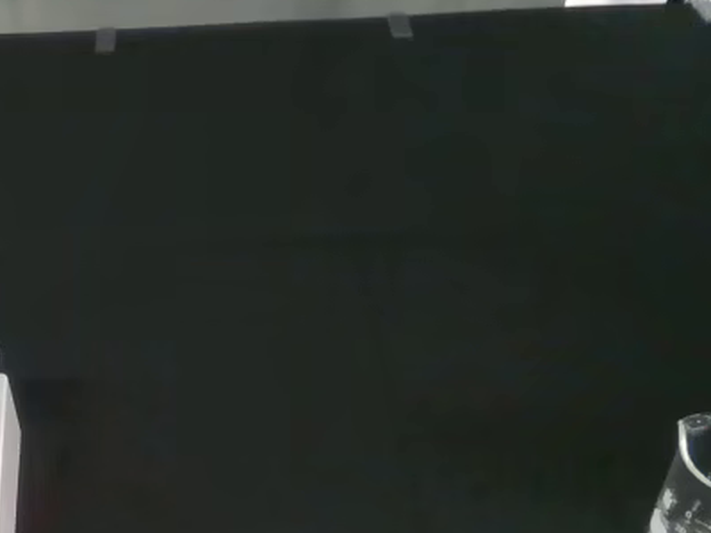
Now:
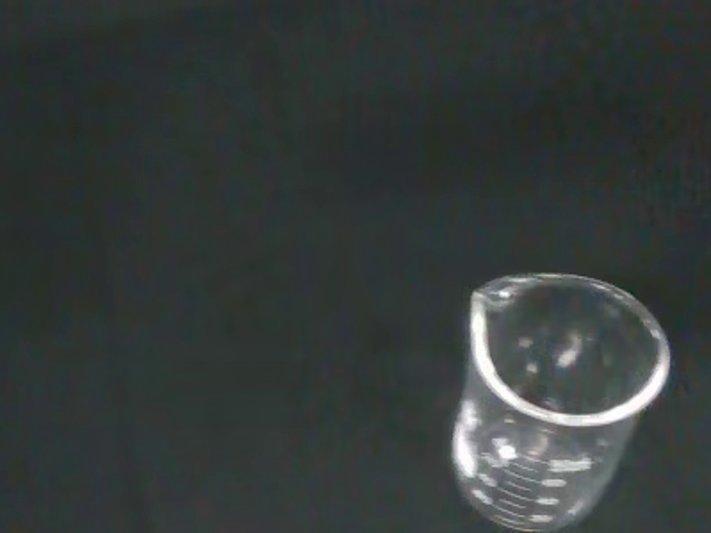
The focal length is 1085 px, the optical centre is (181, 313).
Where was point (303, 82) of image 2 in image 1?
[535, 286]
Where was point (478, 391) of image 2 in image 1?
[679, 479]
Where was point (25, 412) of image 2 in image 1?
[342, 465]
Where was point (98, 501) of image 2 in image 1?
[395, 527]
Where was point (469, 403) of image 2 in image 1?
[669, 490]
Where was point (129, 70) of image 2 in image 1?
[407, 260]
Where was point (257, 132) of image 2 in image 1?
[502, 313]
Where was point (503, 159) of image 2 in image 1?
[682, 357]
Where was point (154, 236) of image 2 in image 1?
[428, 369]
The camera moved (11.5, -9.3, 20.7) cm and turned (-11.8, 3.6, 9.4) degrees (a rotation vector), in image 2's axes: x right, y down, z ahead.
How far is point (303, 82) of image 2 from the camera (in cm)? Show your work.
Same point in image 1: (535, 286)
Lens distortion: small
Without the rotation = (535, 286) rotated by (11.8, -3.6, -9.4) degrees = (443, 8)
Shift in x = 443 - 303 = 140 px
Pixels from centre = 443 - 181 = 262 px
Depth = (focal length * move right - pixels from centre * move ahead) / shift = (1085 * 11.5 - 262 * 20.7) / 140 = (12477.5 - 5423.4) / 140 = 7054.1 / 140 = 50.4 cm
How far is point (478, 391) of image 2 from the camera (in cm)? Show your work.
Same point in image 1: (679, 479)
Lens distortion: small
Without the rotation = (679, 479) rotated by (11.8, -3.6, -9.4) degrees = (599, 178)
Shift in y = 178 - 391 = -213 px
Pixels from centre = 178 - 313 = -135 px
Depth = (focal length * move down - pixels from centre * move ahead) / shift = (1085 * (-9.3) - (-135) * 20.7) / (-213) = (-10090.5 - (-2794.5)) / (-213) = -7296 / (-213) = 34.3 cm
